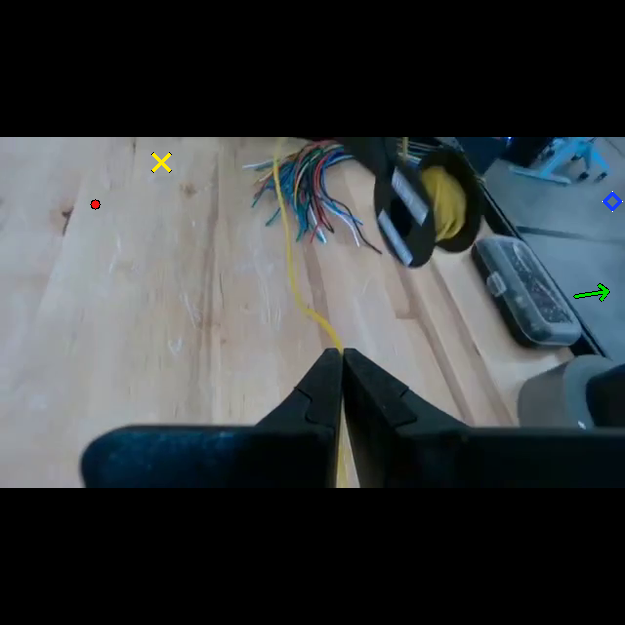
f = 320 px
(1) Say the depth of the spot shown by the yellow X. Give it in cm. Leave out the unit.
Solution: 35.7
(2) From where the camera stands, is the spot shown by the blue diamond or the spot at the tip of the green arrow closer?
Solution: spot at the tip of the green arrow
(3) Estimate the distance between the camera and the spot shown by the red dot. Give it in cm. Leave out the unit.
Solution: 30.0
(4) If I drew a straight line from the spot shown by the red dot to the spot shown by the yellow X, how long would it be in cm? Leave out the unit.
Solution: 9.5
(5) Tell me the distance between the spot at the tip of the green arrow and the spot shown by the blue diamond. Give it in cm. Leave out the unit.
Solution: 149.6
